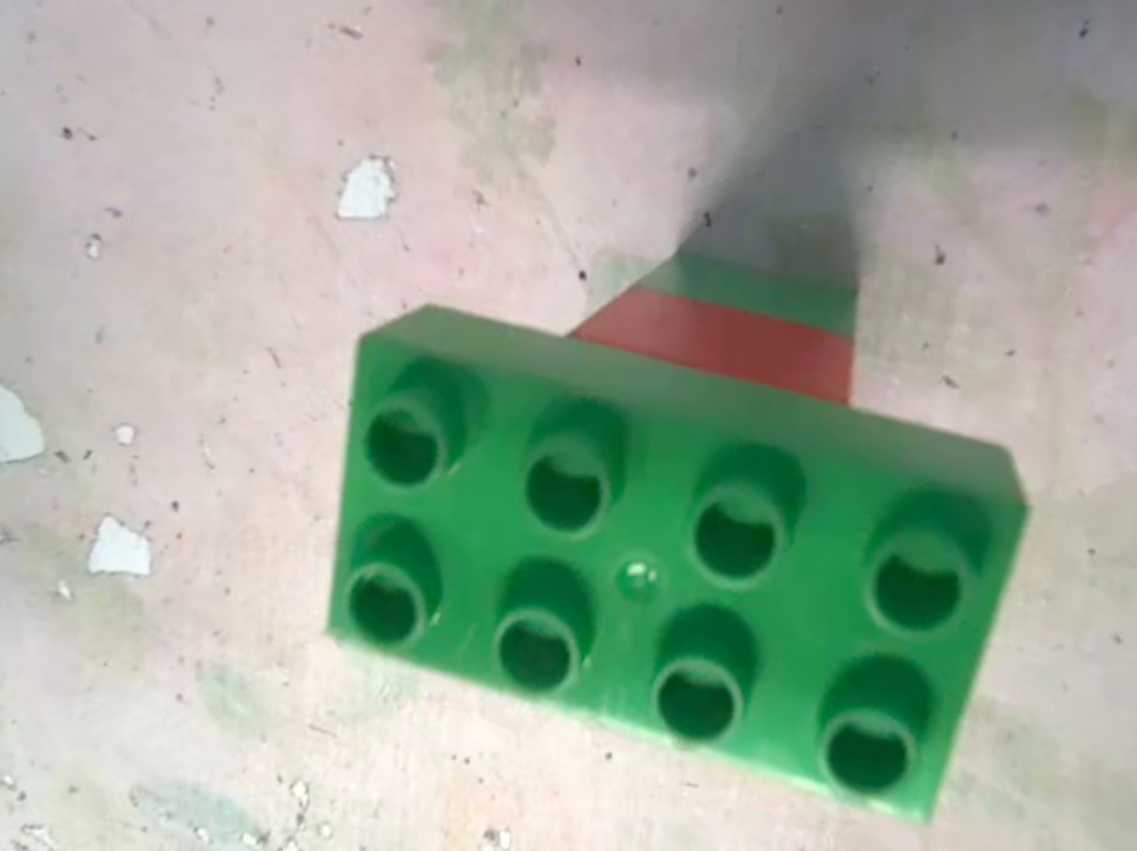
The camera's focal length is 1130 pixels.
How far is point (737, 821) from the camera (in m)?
0.220
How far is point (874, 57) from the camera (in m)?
0.175
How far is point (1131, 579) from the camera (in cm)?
18.7
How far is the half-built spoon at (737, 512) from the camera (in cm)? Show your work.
Actual size: about 5.9 cm
Edge pixels: (353, 398), (1004, 592)
Size in pixels = sqrt((1004 - 353)^2 + (592 - 398)^2) = 679 px
Depth = focal length * actual size / size in pixels = 1130 * 5.9 / 679 = 9.8 cm
